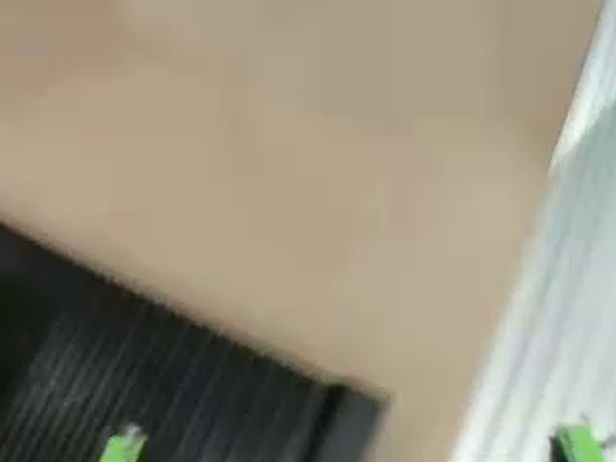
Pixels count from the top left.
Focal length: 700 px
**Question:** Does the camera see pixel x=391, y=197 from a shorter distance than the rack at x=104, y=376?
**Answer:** no

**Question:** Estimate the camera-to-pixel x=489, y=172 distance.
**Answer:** 549 millimeters

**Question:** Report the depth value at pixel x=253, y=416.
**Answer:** 437 millimeters

